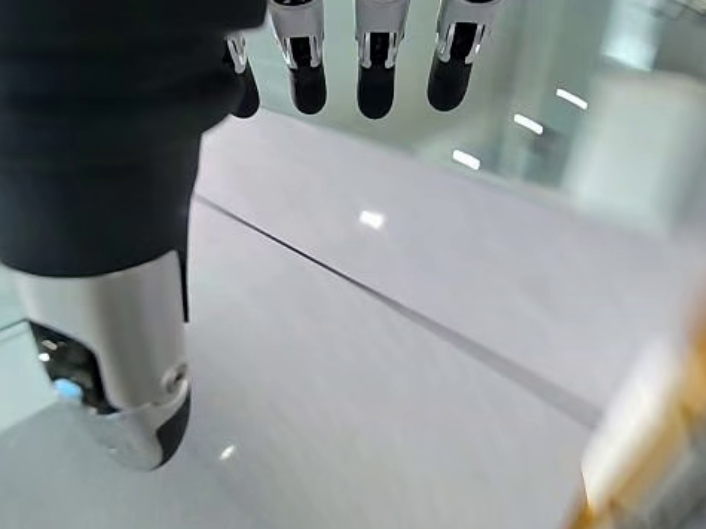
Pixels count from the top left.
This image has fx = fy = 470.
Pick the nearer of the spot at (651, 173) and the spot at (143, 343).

the spot at (143, 343)

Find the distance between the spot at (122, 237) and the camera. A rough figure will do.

6cm

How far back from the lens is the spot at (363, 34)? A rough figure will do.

17cm

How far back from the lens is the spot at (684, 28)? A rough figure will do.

32cm

